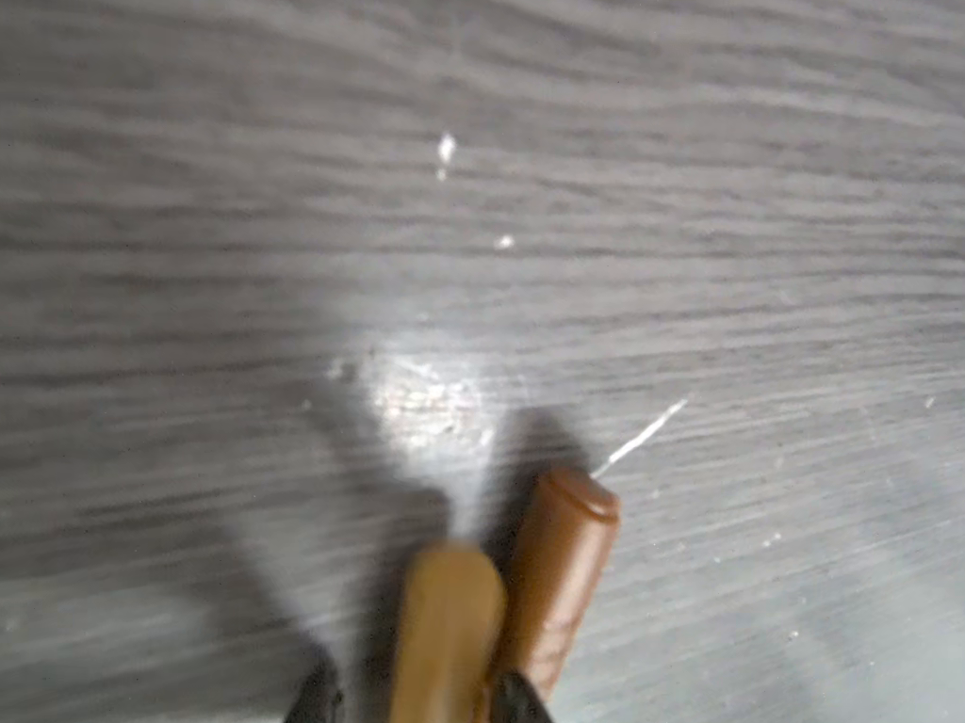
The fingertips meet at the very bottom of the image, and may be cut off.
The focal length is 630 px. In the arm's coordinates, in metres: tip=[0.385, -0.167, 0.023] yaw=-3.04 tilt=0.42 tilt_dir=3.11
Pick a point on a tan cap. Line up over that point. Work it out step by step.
Tan cap: at (428, 694)
Where the gripper would land: (405, 714)
Offset right in the image ≈ 0.002 m
Offset up in the image ≈ 0.009 m
Image right, in the arm's axes = (cos(yaw), sin(yaw)) = (cos(-3.04), sin(-3.04)) = (-0.995, -0.101)
Image up, in the arm's axes = (-sin(yaw), cos(yaw)) = (0.101, -0.995)
Move = offset right · image right + offset up · image up = 0.002 · (-0.995, -0.101) + 0.009 · (0.101, -0.995) = (-0.001, -0.009) m
Goal = tip + move = (0.385, -0.167) + (-0.001, -0.009) = (0.384, -0.176) m
Length of the move = √((-0.001)² + (-0.009)²) = 0.009 m
Lined up before moving (within 0.02 m)? 0.009 < 0.02, so yes
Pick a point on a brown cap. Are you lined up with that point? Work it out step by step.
Brown cap: at (555, 586)
Where the gripper would land: (405, 714)
Offset right in the image ≈ 0.020 m
Offset up in the image ≈ 0.021 m
Image right, in the arm's axes = (cos(yaw), sin(yaw)) = (cos(-3.04), sin(-3.04)) = (-0.995, -0.101)
Image up, in the arm's axes = (-sin(yaw), cos(yaw)) = (0.101, -0.995)
Move = offset right · image right + offset up · image up = 0.020 · (-0.995, -0.101) + 0.021 · (0.101, -0.995) = (-0.018, -0.023) m
Goal = tip + move = (0.385, -0.167) + (-0.018, -0.023) = (0.367, -0.190) m
Length of the move = √((-0.018)² + (-0.023)²) = 0.029 m
Lined up (within 0.02 m)? 0.029 ≥ 0.02, so no
